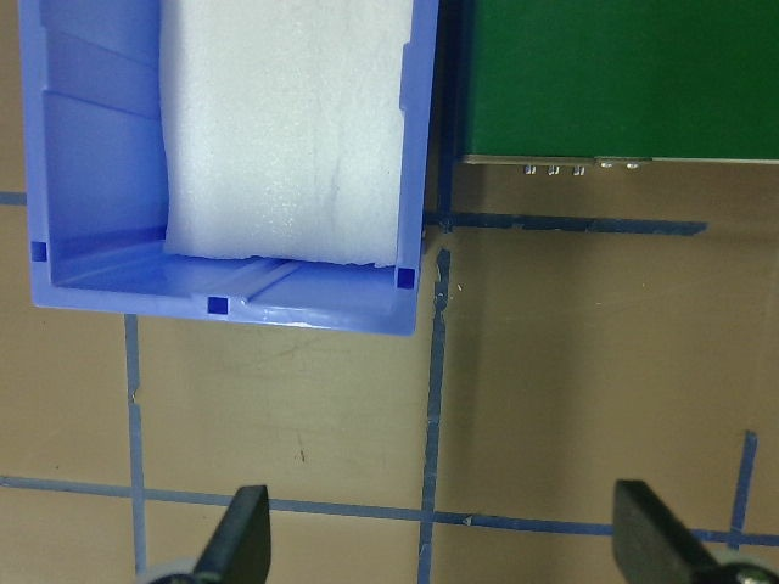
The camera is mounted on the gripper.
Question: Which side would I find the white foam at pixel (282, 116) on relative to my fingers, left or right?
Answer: left

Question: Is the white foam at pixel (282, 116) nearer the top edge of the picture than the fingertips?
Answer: yes

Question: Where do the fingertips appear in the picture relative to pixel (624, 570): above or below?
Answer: above

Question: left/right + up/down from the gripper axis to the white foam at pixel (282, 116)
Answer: left by 3.4 in, up by 6.1 in

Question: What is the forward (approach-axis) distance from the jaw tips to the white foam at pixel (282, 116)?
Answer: 9.4 in

